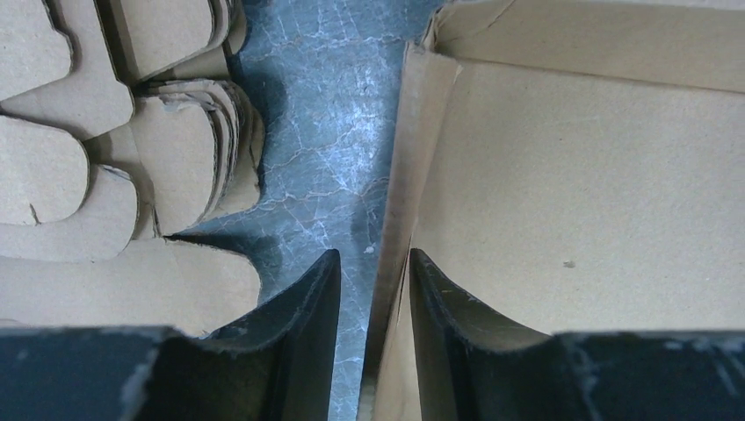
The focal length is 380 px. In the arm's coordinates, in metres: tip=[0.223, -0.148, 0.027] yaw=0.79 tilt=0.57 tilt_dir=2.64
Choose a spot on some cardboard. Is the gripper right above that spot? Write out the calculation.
Cardboard: pixel (42, 153)
Going straight down, the gripper lands at: (381, 240)
Gap right in the image ~ -0.129 m
Gap up in the image ~ 0.040 m
Image right, in the arm's axes = (cos(yaw), sin(yaw)) = (cos(0.79), sin(0.79)) = (0.704, 0.710)
Image up, in the arm's axes = (-sin(yaw), cos(yaw)) = (-0.710, 0.704)
Move = gap right * image right + gap up * image up = -0.129 * (0.704, 0.710) + 0.040 * (-0.710, 0.704) = (-0.119, -0.063) m
Target = tip + move = (0.223, -0.148) + (-0.119, -0.063) = (0.104, -0.211) m
Distance to move = sqrt((-0.119)**2 + (-0.063)**2) = 0.135 m
Lined up (within 0.02 m)? 0.135 >= 0.02, so no
